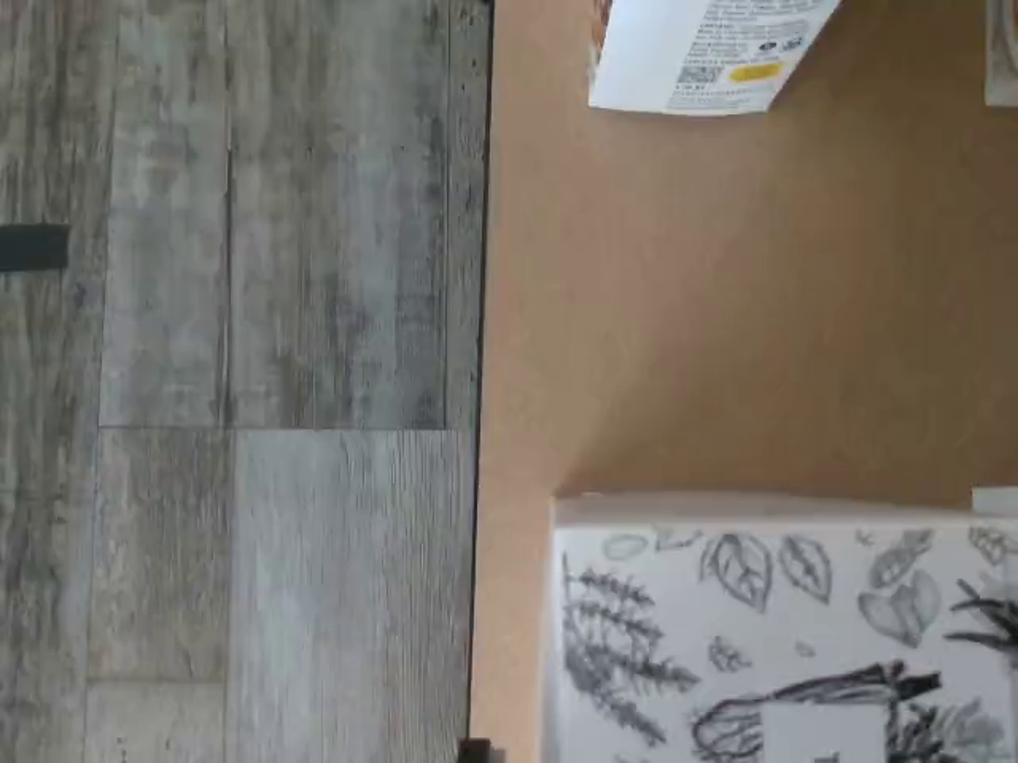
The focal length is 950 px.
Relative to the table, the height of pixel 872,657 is 18.4 centimetres.
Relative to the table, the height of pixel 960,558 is 18.3 centimetres.
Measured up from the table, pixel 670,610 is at 18.2 centimetres.
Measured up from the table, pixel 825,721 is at 18.4 centimetres.
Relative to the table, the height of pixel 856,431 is 0.0 centimetres.
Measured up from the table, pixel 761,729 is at 18.4 centimetres.
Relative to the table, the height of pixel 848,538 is 18.2 centimetres.
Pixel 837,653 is 18.4 centimetres above the table.
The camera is 30.4 centimetres above the table.
